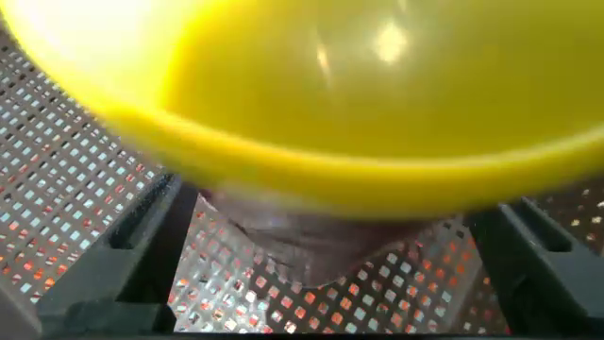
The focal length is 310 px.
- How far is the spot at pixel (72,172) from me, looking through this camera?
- In this image, the depth of the spot at pixel (72,172) is roughly 0.267 m.
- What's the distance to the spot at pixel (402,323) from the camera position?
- The spot at pixel (402,323) appears at a camera distance of 0.215 m.
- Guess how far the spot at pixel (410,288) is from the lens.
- The range from the camera to the spot at pixel (410,288) is 0.219 m.
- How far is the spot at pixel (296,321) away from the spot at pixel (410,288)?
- The spot at pixel (410,288) lies at a distance from the spot at pixel (296,321) of about 0.084 m.
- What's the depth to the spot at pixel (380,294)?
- The camera sees the spot at pixel (380,294) at a depth of 0.222 m.
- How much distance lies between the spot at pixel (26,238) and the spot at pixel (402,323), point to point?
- The actual distance between the spot at pixel (26,238) and the spot at pixel (402,323) is close to 0.303 m.
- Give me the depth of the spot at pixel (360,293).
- Measured from the camera, the spot at pixel (360,293) is 0.224 m away.
